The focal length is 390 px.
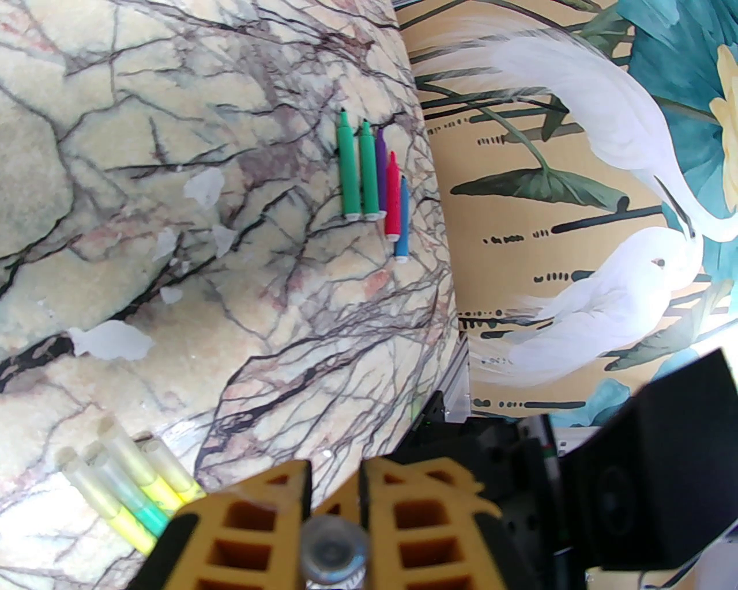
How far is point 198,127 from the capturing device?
0.229 meters

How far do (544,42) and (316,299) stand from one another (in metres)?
0.645

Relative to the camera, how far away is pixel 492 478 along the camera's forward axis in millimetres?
110

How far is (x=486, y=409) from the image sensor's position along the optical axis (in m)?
0.788

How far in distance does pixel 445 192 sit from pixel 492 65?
276 millimetres

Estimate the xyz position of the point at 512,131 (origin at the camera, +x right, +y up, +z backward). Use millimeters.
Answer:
(328, 281, -613)

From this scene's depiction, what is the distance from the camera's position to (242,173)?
0.862 ft

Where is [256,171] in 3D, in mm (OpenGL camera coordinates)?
(-59, 83, -275)

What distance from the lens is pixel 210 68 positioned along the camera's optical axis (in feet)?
0.770

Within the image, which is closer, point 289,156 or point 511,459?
point 511,459

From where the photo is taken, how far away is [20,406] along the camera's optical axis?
124 mm

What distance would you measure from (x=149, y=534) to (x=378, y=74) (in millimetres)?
566

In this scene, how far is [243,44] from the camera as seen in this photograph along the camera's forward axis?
0.860 feet

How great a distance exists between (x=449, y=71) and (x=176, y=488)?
76.0cm

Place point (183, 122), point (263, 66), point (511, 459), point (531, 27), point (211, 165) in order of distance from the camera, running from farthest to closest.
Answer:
point (531, 27) → point (263, 66) → point (211, 165) → point (183, 122) → point (511, 459)

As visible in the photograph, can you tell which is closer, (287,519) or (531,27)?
(287,519)

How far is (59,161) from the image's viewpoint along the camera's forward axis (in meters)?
0.148
